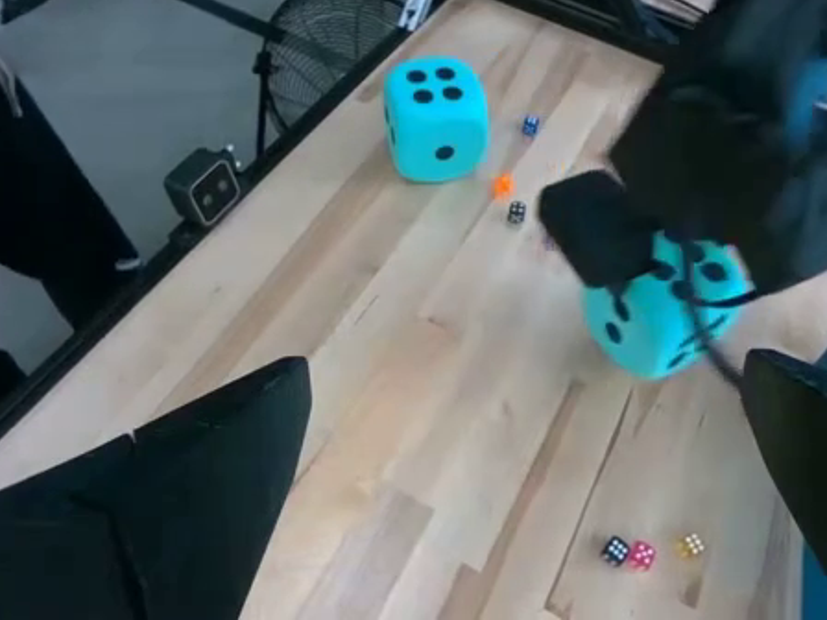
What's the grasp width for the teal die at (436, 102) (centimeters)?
8.6 cm
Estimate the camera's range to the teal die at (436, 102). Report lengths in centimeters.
49.6 cm
